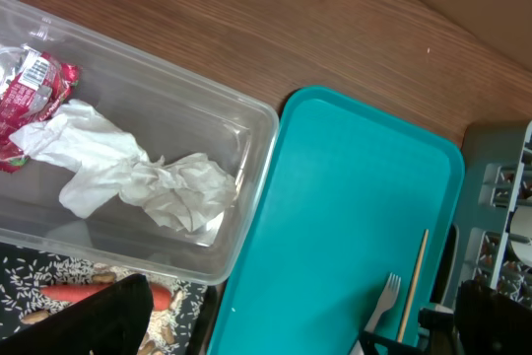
| closer object to fingertips the napkins at [147, 182] vs the wrapper at [28, 94] | The napkins |
| the tub at [186, 109] distance from viewpoint | 15.2 inches |
| the tub at [186, 109] left/right from fingers | Left: 5.6 inches |
